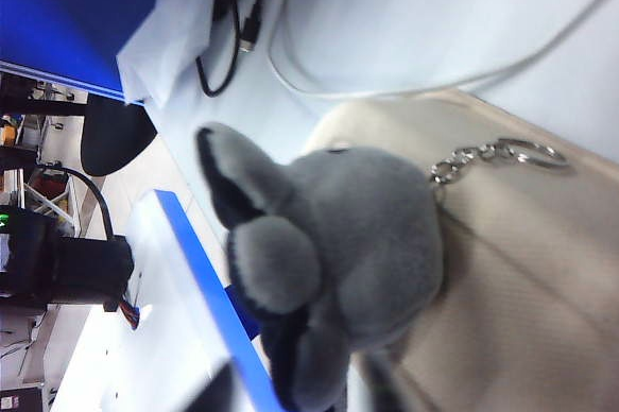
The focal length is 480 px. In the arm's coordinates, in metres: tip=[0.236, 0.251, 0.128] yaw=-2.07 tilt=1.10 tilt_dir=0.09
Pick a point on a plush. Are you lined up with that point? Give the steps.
Plush: at (333, 242)
Where the gripper would land if lowered straight down: (309, 360)
Gap right in the picture ≈ 0.002 m
Gap up in the picture ≈ 0.024 m
Picture right, in the arm's axes = (cos(yaw), sin(yaw)) = (cos(-2.07), sin(-2.07)) = (-0.479, -0.878)
Picture up, in the arm's axes = (-sin(yaw), cos(yaw)) = (0.878, -0.479)
Move = gap right × picture right + gap up × picture up = 0.002 × (-0.479, -0.878) + 0.024 × (0.878, -0.479) = (0.020, -0.013) m
Goal = tip + move = (0.236, 0.251) + (0.020, -0.013) = (0.256, 0.238) m
Distance to move = √(0.020² + (-0.013)²) = 0.024 m
Lined up (within 0.02 m)? 0.024 ≥ 0.02, so no
